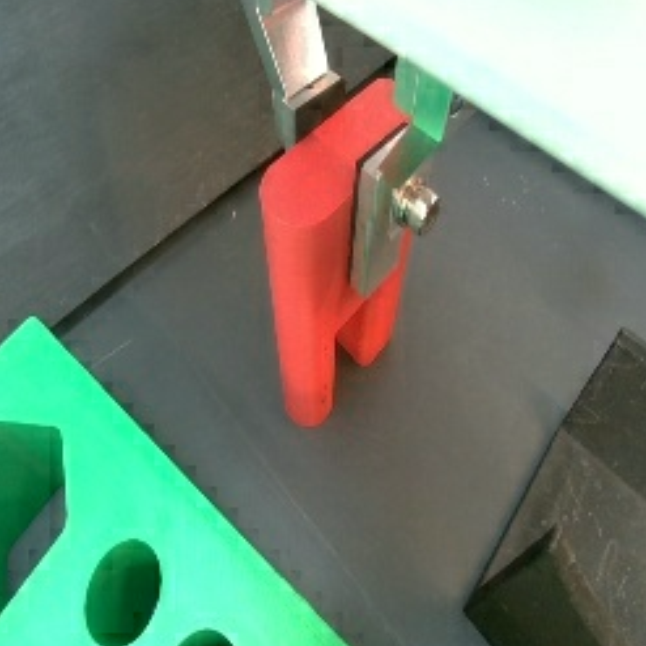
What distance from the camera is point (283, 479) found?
0.601ft

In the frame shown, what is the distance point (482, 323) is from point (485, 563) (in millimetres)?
92

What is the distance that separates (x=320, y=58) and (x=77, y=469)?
5.25 inches

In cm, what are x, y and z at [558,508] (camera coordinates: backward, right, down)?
(-16.9, 9.7, 5.7)

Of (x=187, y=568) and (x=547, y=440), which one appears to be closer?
(x=187, y=568)

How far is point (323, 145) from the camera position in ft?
0.449

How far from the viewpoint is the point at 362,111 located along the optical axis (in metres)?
0.146

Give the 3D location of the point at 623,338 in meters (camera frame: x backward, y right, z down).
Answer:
(-0.171, 0.125, 0.005)

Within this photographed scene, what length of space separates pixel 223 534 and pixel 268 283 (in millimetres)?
127

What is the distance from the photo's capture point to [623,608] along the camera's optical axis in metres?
0.153

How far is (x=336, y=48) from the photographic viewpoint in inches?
11.60

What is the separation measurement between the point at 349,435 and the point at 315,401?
23 mm

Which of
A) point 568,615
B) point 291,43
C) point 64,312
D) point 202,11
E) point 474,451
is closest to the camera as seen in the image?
point 568,615

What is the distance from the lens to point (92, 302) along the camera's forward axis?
0.750ft

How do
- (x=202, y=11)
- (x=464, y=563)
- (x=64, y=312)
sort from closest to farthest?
(x=464, y=563) → (x=64, y=312) → (x=202, y=11)

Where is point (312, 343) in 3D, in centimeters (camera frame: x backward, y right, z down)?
(-16.4, -0.4, 0.6)

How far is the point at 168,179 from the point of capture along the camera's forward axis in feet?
0.782

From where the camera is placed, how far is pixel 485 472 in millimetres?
184

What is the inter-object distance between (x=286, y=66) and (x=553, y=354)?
168mm

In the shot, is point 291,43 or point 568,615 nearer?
point 568,615

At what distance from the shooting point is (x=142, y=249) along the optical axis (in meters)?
0.233

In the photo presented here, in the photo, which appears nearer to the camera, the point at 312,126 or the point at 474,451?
the point at 312,126

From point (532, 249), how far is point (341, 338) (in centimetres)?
12.5
